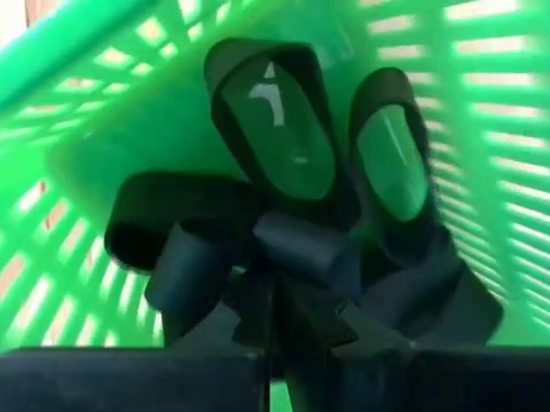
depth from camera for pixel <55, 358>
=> roughly 1.3 inches
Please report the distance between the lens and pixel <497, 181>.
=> roughly 3.8 inches
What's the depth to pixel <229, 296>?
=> roughly 3.0 inches
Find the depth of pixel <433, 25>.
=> roughly 3.2 inches
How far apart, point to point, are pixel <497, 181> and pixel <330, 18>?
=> roughly 2.3 inches
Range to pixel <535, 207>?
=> roughly 3.6 inches
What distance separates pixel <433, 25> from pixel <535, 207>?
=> roughly 1.9 inches
